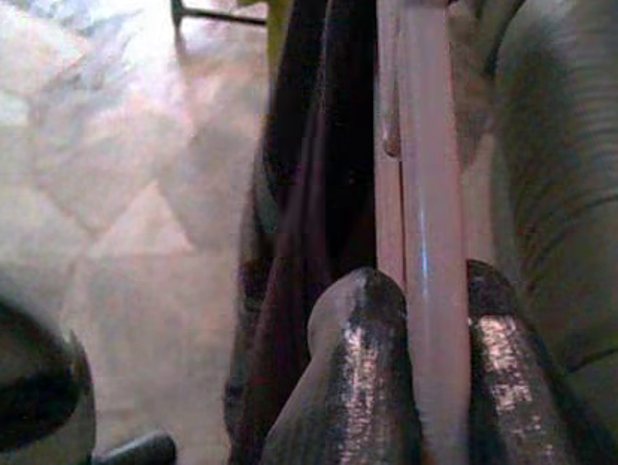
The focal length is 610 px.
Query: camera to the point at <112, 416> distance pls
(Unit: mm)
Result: 805
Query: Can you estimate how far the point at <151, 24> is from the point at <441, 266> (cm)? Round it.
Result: 132
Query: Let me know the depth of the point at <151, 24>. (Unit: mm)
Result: 1269
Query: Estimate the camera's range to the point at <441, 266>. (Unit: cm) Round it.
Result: 7
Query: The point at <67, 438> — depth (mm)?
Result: 523
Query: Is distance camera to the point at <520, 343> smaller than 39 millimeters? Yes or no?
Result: no
